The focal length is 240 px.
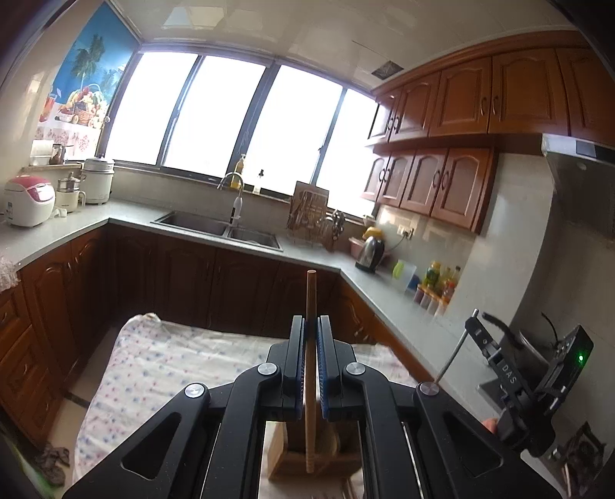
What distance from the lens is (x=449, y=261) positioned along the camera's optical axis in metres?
1.433

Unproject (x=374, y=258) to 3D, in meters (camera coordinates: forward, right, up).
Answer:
(1.655, 0.452, 0.020)

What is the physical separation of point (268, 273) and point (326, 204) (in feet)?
2.662

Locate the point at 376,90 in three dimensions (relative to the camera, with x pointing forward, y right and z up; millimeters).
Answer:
(1716, 590, 1535)

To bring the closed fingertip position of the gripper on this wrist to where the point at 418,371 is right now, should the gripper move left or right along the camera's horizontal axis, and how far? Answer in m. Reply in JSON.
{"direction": "right", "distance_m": 0.402}

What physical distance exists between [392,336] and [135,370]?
95.9cm

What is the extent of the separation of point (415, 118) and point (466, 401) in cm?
163.2

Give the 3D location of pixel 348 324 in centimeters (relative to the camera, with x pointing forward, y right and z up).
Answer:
(135.7, 21.8, -36.3)

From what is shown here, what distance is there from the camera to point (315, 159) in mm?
1957

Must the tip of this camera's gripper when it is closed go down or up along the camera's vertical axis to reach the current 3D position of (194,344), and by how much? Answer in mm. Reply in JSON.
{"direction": "down", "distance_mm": 178}

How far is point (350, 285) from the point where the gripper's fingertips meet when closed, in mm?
1272

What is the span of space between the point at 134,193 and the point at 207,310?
118.9 centimetres

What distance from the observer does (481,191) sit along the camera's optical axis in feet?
3.085

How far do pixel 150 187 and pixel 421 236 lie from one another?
7.177 ft

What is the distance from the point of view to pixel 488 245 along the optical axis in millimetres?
928

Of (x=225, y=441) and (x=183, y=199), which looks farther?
(x=183, y=199)

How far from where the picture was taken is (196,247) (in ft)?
4.105

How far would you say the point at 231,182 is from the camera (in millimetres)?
1741

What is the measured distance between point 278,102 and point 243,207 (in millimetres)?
946

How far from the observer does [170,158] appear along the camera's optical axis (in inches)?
62.34

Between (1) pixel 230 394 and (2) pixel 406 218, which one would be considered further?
(2) pixel 406 218

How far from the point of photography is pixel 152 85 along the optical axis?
4.177ft

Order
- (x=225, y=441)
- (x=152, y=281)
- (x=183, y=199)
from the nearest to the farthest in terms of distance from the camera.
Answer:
(x=225, y=441)
(x=152, y=281)
(x=183, y=199)

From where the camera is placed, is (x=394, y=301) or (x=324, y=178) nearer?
(x=394, y=301)

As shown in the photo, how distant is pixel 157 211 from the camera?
1510 millimetres

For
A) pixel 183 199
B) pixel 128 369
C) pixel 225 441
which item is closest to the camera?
pixel 225 441

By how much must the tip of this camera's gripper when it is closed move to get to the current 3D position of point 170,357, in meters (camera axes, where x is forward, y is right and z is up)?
(0.336, -0.327, -0.192)
